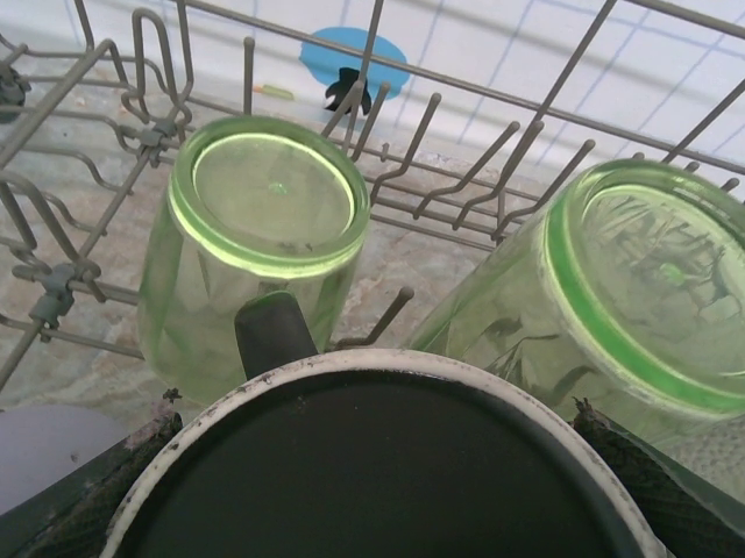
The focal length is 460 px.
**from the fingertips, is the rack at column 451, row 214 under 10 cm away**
no

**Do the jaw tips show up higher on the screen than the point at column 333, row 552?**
yes

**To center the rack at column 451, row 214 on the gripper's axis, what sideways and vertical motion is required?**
5.7 cm right, 3.9 cm down

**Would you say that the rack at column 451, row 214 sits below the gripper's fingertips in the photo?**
no

